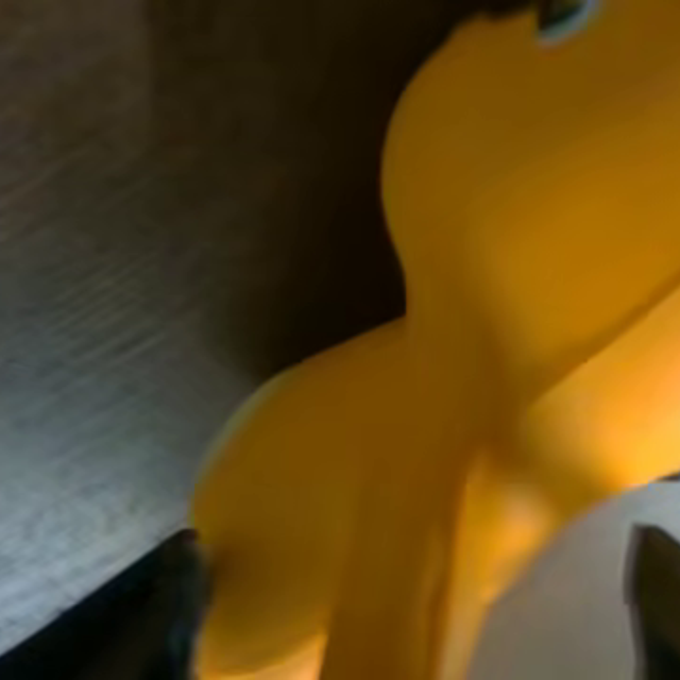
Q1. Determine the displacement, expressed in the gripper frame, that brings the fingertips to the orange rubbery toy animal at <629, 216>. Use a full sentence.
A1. In gripper coordinates, the offset from the fingertips to the orange rubbery toy animal at <629, 216> is 27 mm right, 55 mm up and 2 mm back.

